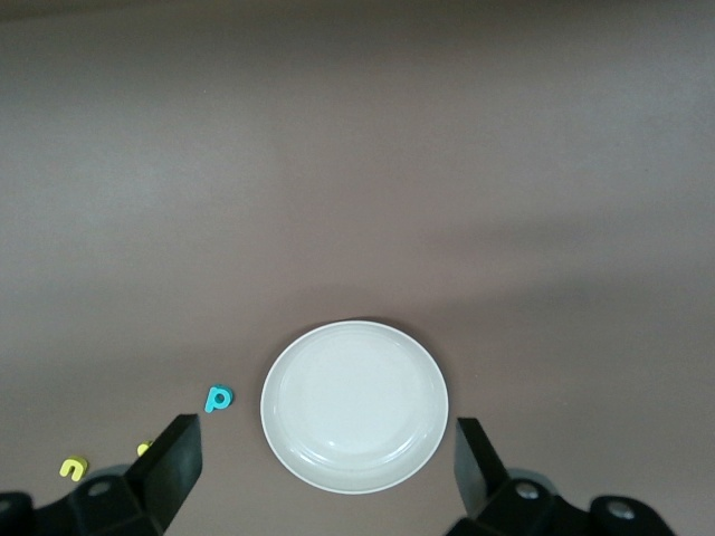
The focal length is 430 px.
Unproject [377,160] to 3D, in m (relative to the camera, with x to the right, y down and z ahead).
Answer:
(0.017, -0.110, 0.435)

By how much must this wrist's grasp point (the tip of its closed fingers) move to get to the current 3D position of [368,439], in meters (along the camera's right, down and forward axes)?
(0.020, 0.130, 0.319)

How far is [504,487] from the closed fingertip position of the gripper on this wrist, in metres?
0.074

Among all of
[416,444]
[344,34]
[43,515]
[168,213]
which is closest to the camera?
[43,515]

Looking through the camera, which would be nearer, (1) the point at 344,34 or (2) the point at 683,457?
(1) the point at 344,34

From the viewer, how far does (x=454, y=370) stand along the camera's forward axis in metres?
0.474

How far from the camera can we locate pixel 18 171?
43.4 centimetres

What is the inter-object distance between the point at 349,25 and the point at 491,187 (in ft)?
0.691

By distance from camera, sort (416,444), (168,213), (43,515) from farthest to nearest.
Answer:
(416,444) → (168,213) → (43,515)

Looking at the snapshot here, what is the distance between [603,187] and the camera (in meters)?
0.442

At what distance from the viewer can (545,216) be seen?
1.464 feet

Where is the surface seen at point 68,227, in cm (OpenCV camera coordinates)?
(-30.2, -4.4, 44.4)

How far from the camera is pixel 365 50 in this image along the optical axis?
41.8 centimetres

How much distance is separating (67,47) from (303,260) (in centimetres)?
30.6

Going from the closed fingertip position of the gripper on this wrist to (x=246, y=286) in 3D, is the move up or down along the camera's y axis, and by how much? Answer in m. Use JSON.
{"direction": "up", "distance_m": 0.042}

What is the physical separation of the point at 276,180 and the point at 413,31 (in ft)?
0.645

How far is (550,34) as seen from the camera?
0.416 meters

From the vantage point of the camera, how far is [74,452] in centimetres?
48.8

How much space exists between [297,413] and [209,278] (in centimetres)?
17.5

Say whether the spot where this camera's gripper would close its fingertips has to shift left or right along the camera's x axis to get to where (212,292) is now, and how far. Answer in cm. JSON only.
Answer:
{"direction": "left", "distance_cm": 14.5}

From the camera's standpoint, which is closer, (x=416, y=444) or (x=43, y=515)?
(x=43, y=515)

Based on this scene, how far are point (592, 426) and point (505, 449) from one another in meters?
0.102

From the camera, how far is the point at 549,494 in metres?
0.104

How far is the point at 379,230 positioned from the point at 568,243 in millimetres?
199

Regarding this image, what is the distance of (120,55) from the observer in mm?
416

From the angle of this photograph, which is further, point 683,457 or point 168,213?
point 683,457

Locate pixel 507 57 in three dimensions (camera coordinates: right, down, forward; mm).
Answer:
(144, -208, 420)
